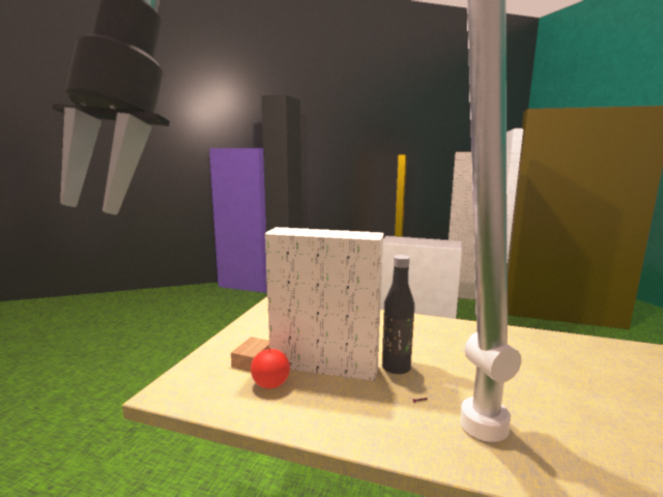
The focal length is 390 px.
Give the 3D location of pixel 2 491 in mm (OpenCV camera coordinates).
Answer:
(-1162, 858, 1395)

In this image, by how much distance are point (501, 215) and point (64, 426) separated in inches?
79.35

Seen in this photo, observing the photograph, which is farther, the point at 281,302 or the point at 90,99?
the point at 281,302

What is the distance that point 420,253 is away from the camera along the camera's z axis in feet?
7.416

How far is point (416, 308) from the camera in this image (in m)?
2.341

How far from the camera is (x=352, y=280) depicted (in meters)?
0.714

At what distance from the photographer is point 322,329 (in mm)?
752

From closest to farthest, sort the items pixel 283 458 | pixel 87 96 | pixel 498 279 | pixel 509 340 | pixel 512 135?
pixel 87 96 → pixel 498 279 → pixel 283 458 → pixel 509 340 → pixel 512 135

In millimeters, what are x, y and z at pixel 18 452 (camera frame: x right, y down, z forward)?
(-1247, 814, 1571)

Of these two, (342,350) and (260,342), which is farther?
(260,342)

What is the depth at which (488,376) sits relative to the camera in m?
0.585

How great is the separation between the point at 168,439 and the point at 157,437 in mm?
50

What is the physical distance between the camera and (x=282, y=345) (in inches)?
30.69

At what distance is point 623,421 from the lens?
643 mm

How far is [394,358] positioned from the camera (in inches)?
30.30

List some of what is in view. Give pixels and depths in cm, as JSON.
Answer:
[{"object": "bottle", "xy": [398, 320], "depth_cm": 74.9}, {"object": "box", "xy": [325, 299], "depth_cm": 73.5}, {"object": "block", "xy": [248, 352], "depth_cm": 79.1}]

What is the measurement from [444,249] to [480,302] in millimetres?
1705

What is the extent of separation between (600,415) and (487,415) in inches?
8.69
